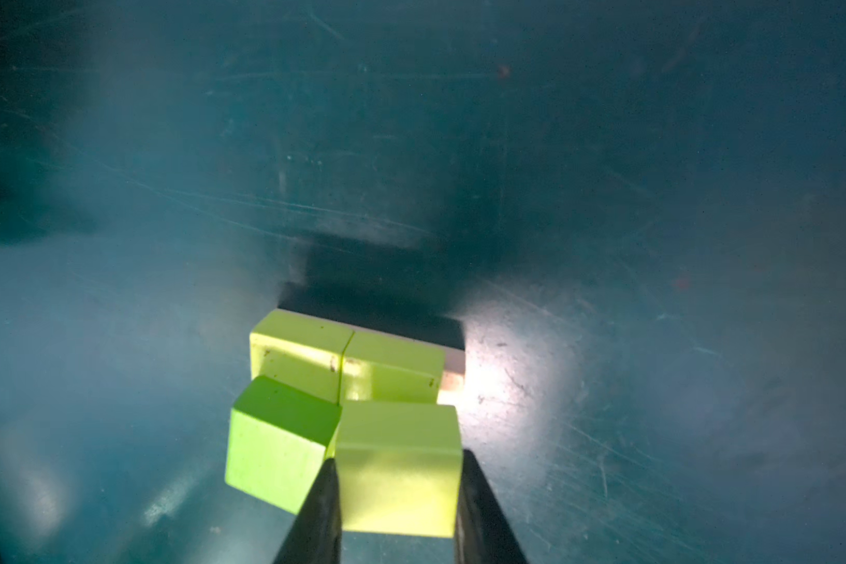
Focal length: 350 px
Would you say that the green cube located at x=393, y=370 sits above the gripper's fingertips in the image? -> Yes.
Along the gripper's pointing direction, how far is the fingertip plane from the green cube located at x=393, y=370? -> 1.7 cm in the pointing direction.
